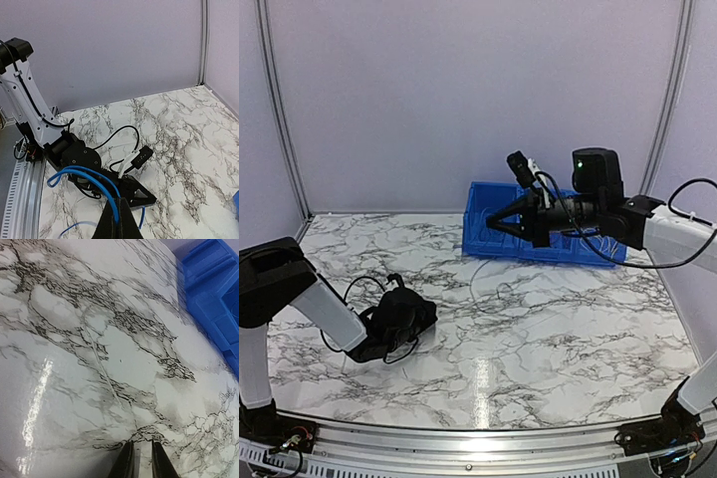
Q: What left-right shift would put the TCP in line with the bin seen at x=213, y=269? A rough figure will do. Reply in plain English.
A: Roughly 11 cm to the right for the bin seen at x=213, y=269.
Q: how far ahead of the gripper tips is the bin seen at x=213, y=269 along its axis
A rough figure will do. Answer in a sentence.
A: The bin seen at x=213, y=269 is 19 cm ahead.
